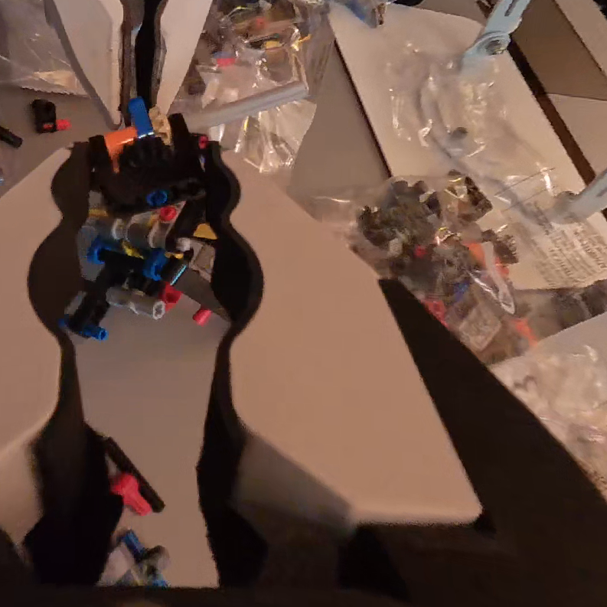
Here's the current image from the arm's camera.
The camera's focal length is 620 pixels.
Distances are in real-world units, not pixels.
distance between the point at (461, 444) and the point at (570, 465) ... 1.1 cm.
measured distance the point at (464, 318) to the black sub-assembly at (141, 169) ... 24.4 cm.
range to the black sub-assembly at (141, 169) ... 13.3 cm.
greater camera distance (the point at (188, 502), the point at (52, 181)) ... The point at (188, 502).
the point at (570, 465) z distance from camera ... 8.0 cm.
